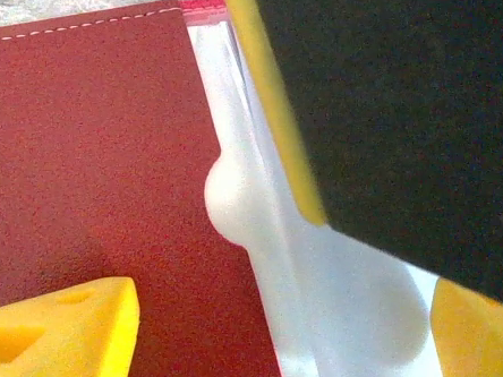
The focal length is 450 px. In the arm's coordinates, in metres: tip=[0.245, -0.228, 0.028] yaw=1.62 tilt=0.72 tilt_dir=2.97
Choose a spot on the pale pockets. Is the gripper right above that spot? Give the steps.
Pale pockets: pixel (352, 316)
Where the gripper would land: (276, 297)
Offset right in the image ≈ 0.018 m
Offset up in the image ≈ -0.005 m
Image right, in the arm's axes = (cos(yaw), sin(yaw)) = (cos(1.62), sin(1.62)) = (-0.049, 0.999)
Image up, in the arm's axes = (-sin(yaw), cos(yaw)) = (-0.999, -0.049)
Move = offset right · image right + offset up · image up = 0.018 · (-0.049, 0.999) + (-0.005) · (-0.999, -0.049) = (0.004, 0.018) m
New position = tip + move = (0.245, -0.228) + (0.004, 0.018) = (0.249, -0.210) m
Length of the move = √(0.004² + 0.018²) = 0.018 m
Lined up (within 0.02 m)? 0.018 < 0.02, so yes
